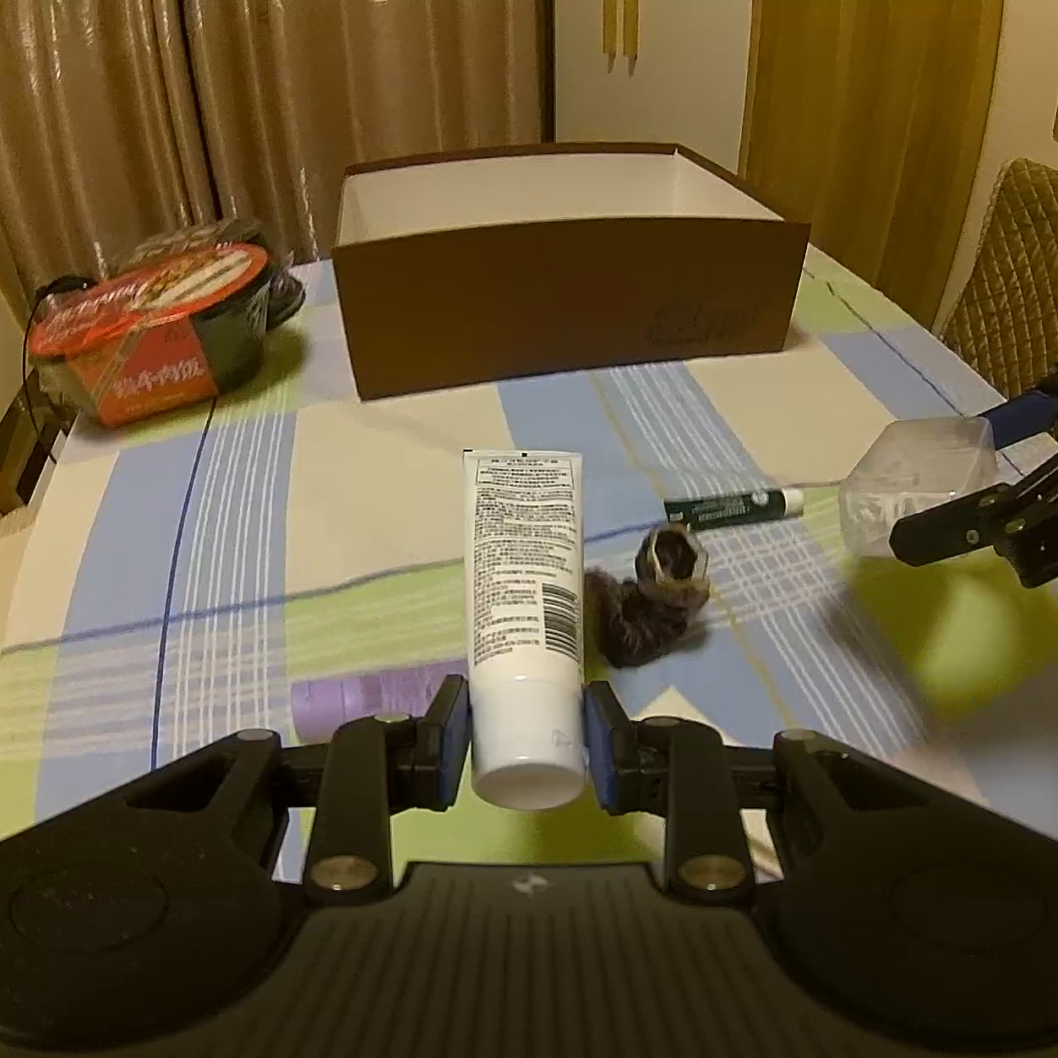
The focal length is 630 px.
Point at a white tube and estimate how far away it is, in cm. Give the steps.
Position in the image: (526, 551)
Edge pixels: (468, 630), (581, 629)
Apparent span = √((581 - 468)² + (630 - 629)²) = 113 px
Real span ≈ 2.9 cm
Depth = focal length × real span / apparent span = 630 × 2.9 / 113 = 16.2 cm
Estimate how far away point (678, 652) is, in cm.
28.8
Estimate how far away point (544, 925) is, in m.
0.053
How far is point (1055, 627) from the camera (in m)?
0.279
